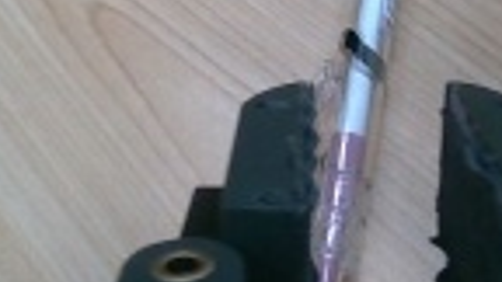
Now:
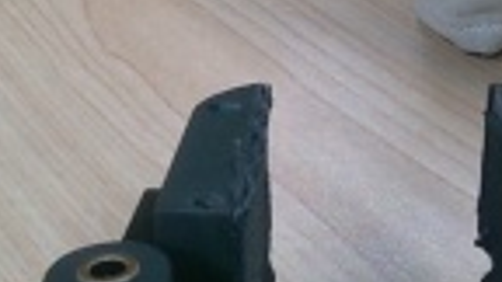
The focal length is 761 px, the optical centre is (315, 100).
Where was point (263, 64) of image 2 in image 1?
out of view
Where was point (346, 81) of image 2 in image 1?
out of view
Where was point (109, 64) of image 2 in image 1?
out of view
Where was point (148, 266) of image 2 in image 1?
on the gripper
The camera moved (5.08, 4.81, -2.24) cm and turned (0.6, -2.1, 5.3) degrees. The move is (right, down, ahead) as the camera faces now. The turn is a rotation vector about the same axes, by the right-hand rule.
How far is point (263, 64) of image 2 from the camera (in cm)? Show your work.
Same point in image 1: out of view, so can't triangulate
Depth ≈ 16.1 cm
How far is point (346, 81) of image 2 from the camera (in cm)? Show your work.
Same point in image 1: out of view, so can't triangulate
Depth ≈ 15.5 cm
